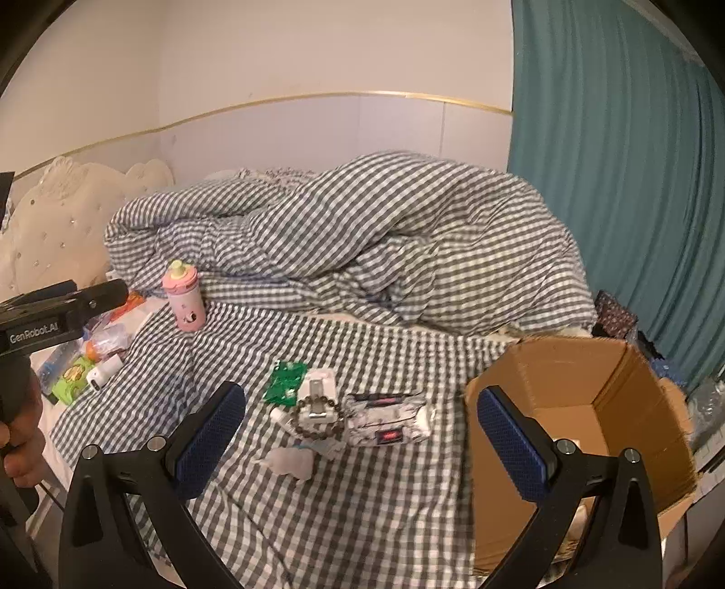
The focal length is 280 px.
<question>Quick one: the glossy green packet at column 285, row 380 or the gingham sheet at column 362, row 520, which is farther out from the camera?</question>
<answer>glossy green packet</answer>
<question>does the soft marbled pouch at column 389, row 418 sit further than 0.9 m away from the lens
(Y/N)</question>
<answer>N</answer>
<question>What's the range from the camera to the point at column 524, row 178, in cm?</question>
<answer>117.6</answer>
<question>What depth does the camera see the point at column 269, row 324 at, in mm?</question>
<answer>594</answer>
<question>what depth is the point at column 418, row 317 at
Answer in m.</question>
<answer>0.563</answer>
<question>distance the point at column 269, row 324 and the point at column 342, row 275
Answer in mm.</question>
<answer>194</answer>
